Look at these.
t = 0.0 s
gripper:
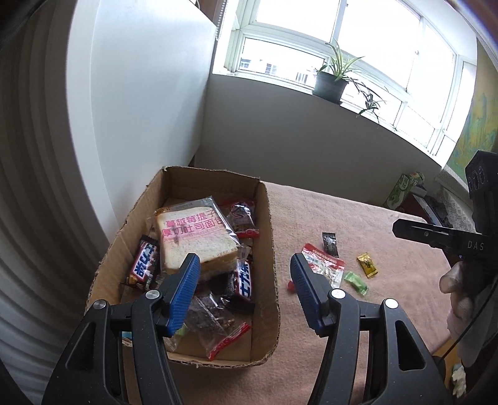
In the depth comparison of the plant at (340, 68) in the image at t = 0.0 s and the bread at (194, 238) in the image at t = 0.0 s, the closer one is the bread.
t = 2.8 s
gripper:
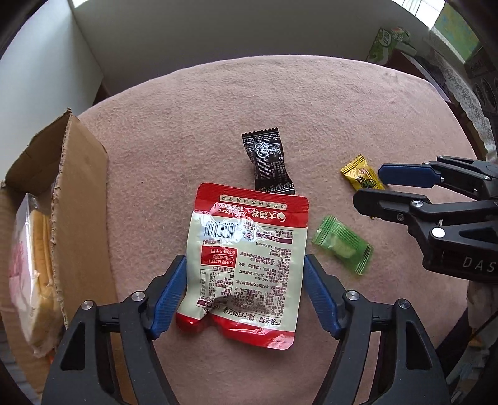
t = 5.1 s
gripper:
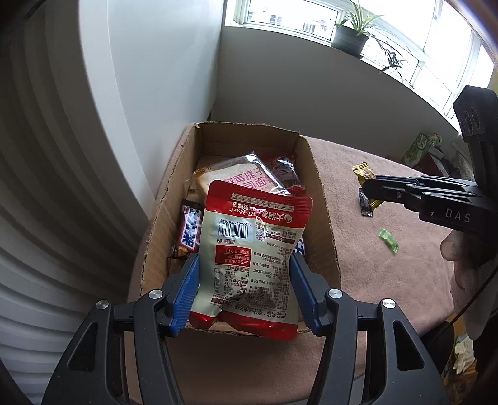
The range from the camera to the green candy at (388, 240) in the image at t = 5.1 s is 9.8 inches.
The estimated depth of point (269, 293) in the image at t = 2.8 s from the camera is 4.1 inches.
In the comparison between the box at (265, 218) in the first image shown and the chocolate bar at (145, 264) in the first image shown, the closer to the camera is the chocolate bar.
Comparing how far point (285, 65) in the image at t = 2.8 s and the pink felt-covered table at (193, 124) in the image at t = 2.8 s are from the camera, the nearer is the pink felt-covered table at (193, 124) in the image at t = 2.8 s.
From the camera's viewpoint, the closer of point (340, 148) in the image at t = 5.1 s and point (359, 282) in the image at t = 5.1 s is point (359, 282) in the image at t = 5.1 s.
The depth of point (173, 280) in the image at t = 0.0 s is 3.4 inches.
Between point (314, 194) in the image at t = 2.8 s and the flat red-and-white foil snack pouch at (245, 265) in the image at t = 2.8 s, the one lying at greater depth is point (314, 194) in the image at t = 2.8 s.
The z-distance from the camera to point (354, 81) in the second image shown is 7.1 inches.
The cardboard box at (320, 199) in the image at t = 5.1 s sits 8.1 inches from the camera.
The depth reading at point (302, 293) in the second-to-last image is 4.4 inches.
